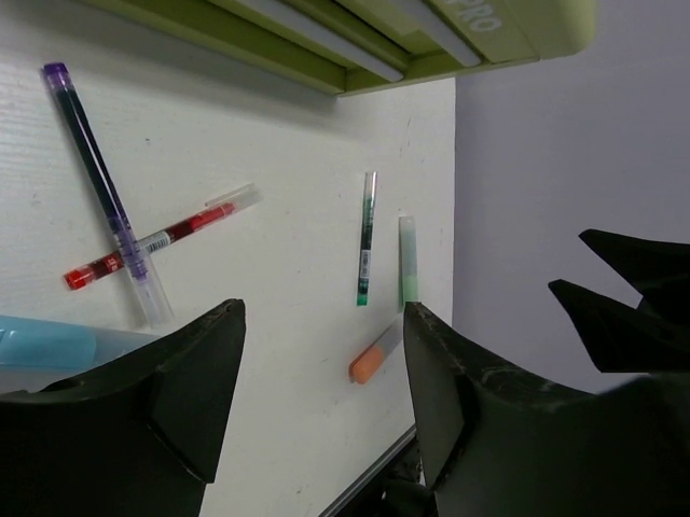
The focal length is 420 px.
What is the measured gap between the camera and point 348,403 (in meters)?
0.447

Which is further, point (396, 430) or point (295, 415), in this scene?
point (396, 430)

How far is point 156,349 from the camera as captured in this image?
0.097 meters

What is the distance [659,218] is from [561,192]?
0.415 feet

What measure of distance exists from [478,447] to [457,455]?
0.013 m

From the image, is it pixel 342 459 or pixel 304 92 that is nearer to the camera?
pixel 304 92

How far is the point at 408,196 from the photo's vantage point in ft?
1.743

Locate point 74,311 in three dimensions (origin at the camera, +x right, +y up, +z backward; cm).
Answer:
(-13.6, -2.6, -21.8)

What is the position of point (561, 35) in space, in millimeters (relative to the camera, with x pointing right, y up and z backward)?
(135, 137, -252)

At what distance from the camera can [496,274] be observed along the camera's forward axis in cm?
69.6

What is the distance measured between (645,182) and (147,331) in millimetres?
636

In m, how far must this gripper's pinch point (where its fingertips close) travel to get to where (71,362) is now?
0.140

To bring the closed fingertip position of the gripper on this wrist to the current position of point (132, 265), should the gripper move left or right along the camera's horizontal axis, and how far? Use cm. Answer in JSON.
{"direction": "left", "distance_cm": 10.6}

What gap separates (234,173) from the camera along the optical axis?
300mm

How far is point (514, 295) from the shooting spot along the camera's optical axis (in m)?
0.683

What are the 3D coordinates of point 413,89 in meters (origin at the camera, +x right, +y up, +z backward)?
(0.096, 0.216, -0.527)

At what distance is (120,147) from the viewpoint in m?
0.232

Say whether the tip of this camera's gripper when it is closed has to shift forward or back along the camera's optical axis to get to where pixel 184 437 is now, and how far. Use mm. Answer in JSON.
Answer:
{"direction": "back", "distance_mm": 57}

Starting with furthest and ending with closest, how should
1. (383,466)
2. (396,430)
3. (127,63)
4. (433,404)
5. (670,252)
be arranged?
(396,430) > (383,466) > (670,252) > (127,63) > (433,404)

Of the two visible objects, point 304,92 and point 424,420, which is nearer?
point 424,420

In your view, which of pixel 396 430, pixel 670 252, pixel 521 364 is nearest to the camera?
pixel 670 252

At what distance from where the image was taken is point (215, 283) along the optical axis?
29.3cm

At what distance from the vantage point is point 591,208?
60.7 cm

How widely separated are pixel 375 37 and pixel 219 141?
129mm

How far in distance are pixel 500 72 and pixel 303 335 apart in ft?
1.766

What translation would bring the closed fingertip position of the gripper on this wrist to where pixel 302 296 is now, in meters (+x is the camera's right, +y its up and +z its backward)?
(-0.025, -0.013, -0.222)

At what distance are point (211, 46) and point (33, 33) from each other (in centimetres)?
10.2
